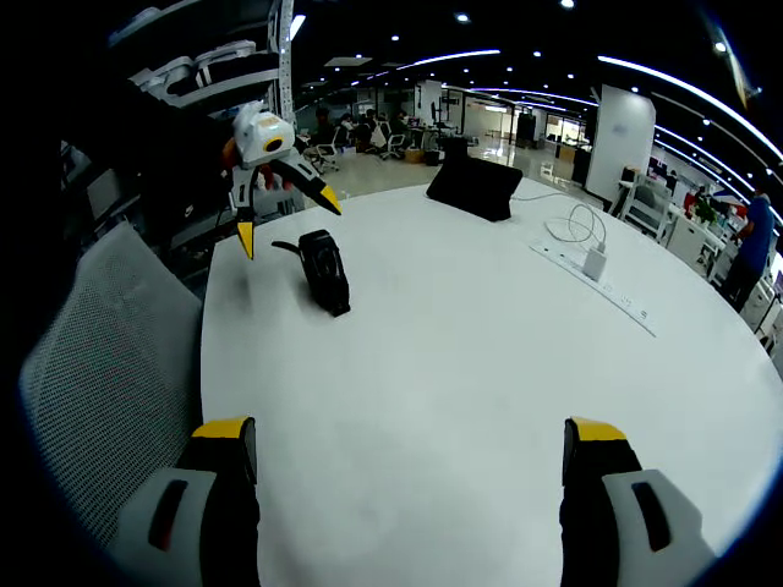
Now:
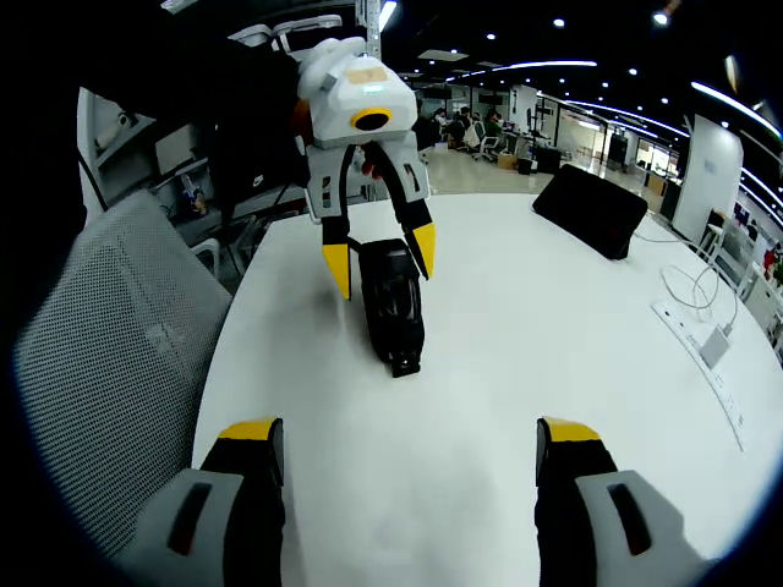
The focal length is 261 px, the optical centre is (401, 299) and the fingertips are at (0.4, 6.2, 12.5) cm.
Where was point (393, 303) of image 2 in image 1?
[325, 266]
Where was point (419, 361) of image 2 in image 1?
[348, 302]
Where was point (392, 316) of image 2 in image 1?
[326, 274]
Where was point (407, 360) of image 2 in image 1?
[340, 303]
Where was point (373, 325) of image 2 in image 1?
[314, 285]
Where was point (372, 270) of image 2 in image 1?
[311, 250]
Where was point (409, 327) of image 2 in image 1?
[337, 281]
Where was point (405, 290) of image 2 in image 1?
[331, 257]
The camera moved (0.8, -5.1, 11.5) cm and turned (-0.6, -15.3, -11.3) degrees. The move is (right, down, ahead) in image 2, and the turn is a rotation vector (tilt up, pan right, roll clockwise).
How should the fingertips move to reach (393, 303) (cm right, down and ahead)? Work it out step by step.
In image 1: (325, 266)
Lens distortion: too large to triangulate
Depth by eye: about 18.6 cm
Right of the camera = (x - centre x) * depth / focal length = (393 - 401) * 18.6 / 261 = -0.6 cm
Down from the camera = (y - centre y) * depth / focal length = (303 - 299) * 18.6 / 261 = 0.3 cm
Offset = (right, down, depth) - fingertips = (-0.6, 0.3, 18.6) - (0.4, 6.2, 12.5) = (-1.0, -5.9, 6.1) cm
Between the fingers? no
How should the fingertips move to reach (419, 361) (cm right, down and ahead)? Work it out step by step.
In image 1: (348, 302)
Lens distortion: small
With the camera's turn undone = (348, 302) rotated by (0.6, 15.3, 11.3) degrees = (419, 296)
Disparity in y = 296 - 361 = -65 px
Pixels from centre = 296 - 299 = -3 px
Depth = (focal length * move down - pixels from centre * move ahead) / disparity = (261 * (-5.1) - (-3) * 11.5) / (-65) = (-1331.1 - (-34.5)) / (-65) = -1296.6 / (-65) = 19.9 cm
Right of the camera = (x - centre x) * depth / focal length = (419 - 401) * 19.9 / 261 = 1.4 cm
Down from the camera = (y - centre y) * depth / focal length = (361 - 299) * 19.9 / 261 = 4.7 cm
Offset = (right, down, depth) - fingertips = (1.4, 4.7, 19.9) - (0.4, 6.2, 12.5) = (1.0, -1.5, 7.4) cm
Between the fingers? no
